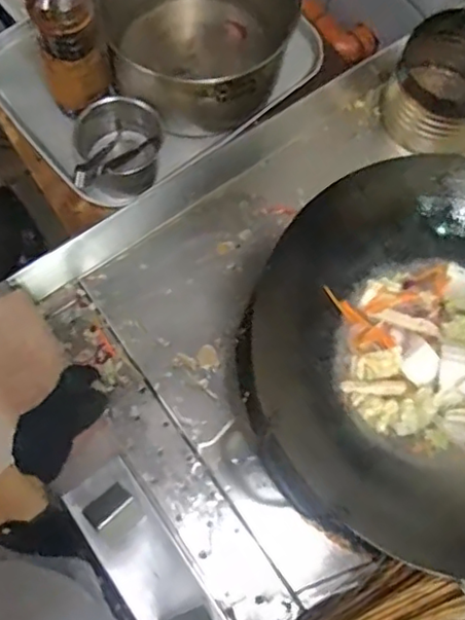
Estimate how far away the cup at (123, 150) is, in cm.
88.8
